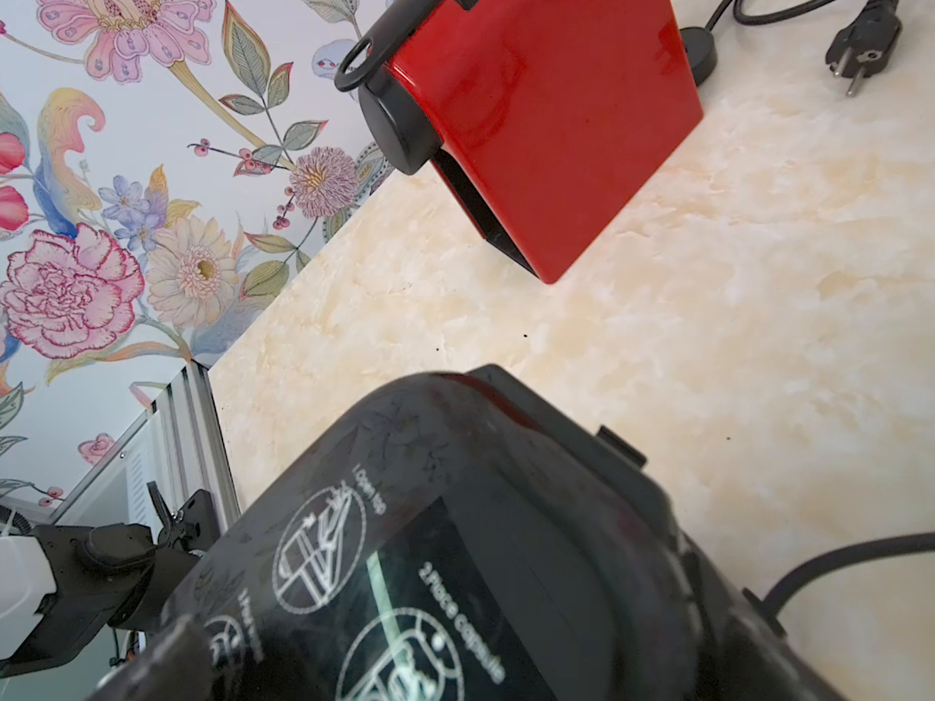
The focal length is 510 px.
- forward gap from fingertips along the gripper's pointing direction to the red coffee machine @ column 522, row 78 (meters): 0.308
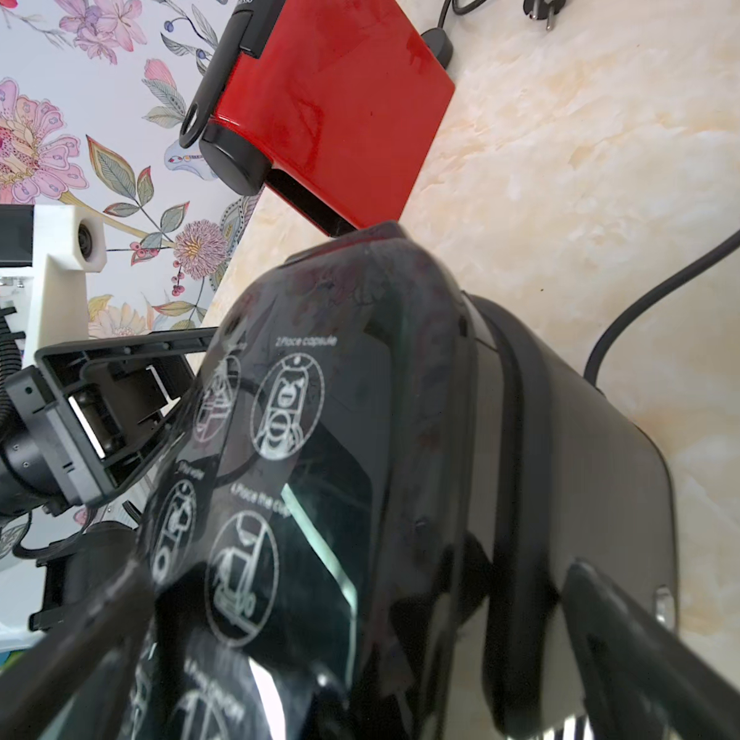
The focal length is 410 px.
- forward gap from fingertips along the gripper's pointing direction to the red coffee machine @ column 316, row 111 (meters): 0.345
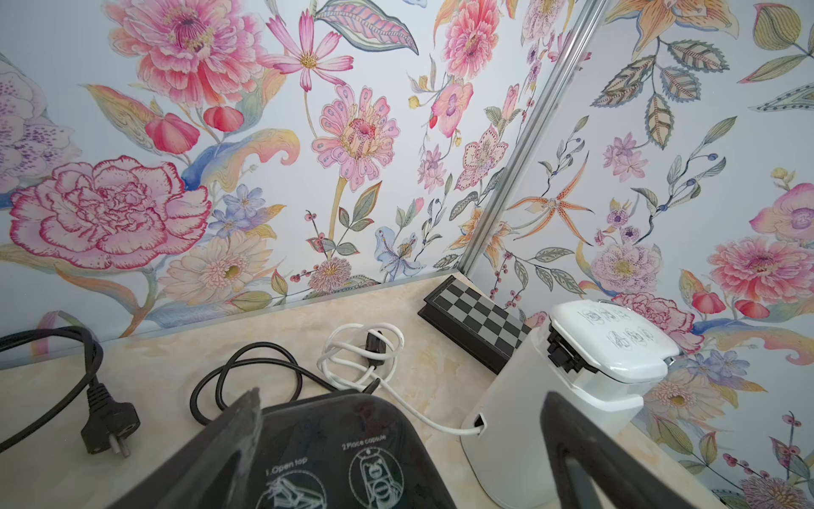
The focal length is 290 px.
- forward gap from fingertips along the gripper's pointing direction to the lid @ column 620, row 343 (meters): 0.155
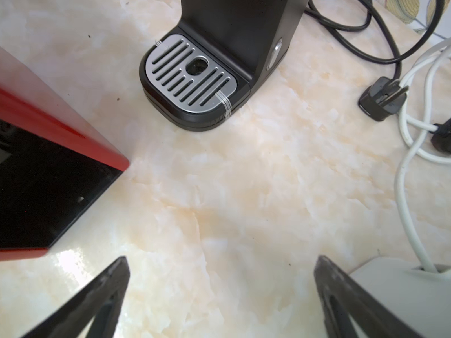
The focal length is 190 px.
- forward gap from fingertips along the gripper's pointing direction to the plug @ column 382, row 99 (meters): 0.175
